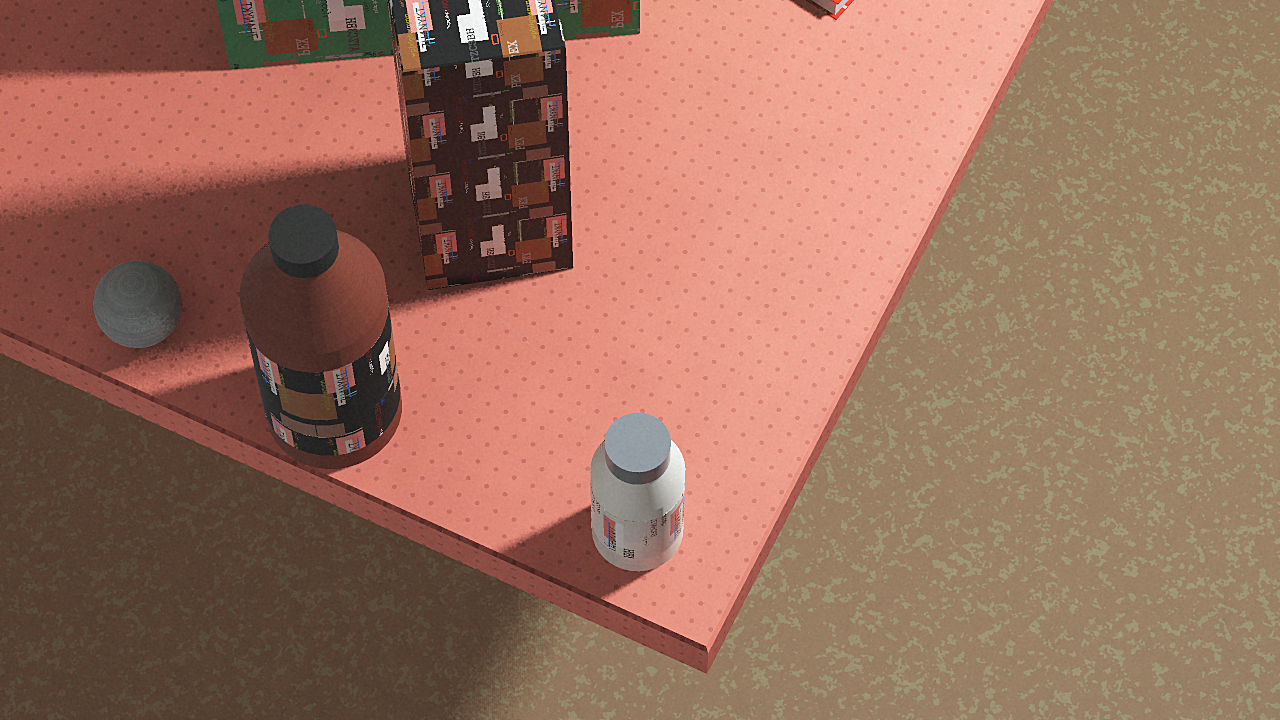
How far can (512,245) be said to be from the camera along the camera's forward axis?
1.577m

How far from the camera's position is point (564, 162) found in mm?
1516

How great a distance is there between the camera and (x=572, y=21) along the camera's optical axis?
165.5 centimetres

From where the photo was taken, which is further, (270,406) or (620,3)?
(620,3)

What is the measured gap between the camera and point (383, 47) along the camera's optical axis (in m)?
1.657

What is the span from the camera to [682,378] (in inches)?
62.20

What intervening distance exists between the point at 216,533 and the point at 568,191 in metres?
0.752

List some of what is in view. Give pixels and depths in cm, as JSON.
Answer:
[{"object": "bottle", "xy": [321, 341], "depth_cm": 144.9}, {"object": "ball", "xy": [137, 304], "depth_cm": 155.3}]

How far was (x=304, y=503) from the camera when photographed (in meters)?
2.230

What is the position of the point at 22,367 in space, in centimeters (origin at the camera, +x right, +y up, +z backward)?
(-43.5, -0.5, -227.8)

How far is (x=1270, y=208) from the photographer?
2340 millimetres

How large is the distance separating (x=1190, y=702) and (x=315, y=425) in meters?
0.854

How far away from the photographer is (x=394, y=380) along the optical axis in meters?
1.531

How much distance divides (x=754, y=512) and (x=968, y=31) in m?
0.297

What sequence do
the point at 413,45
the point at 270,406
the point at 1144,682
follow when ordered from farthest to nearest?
1. the point at 1144,682
2. the point at 270,406
3. the point at 413,45

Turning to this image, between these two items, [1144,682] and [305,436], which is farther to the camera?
[1144,682]

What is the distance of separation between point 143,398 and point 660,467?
281mm

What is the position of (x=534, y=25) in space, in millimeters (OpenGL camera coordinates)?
(-47, 148, -1435)
